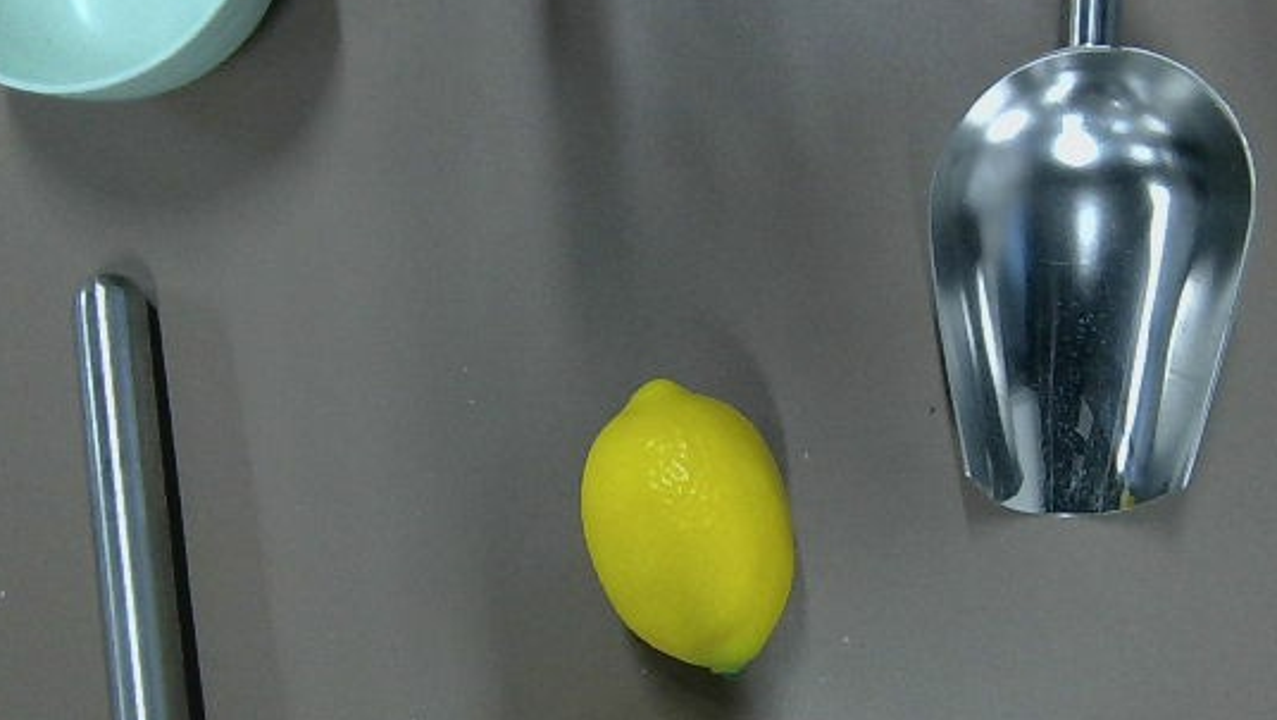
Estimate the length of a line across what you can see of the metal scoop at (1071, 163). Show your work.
Physical span ≈ 9.2 cm
Edges: (942, 163), (1251, 163)
Span in pixels = 1251 - 942 = 309 px
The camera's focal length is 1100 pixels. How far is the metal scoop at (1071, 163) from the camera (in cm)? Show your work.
Depth = focal length × physical span / span in pixels = 1100 × 9.2 / 309 = 32.8 cm
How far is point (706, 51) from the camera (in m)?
0.393
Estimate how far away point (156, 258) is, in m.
0.412
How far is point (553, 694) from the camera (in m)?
0.385
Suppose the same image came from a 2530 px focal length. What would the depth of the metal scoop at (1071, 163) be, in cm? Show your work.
Depth = focal length × physical span / span in pixels = 2530 × 9.2 / 309 = 75.3 cm
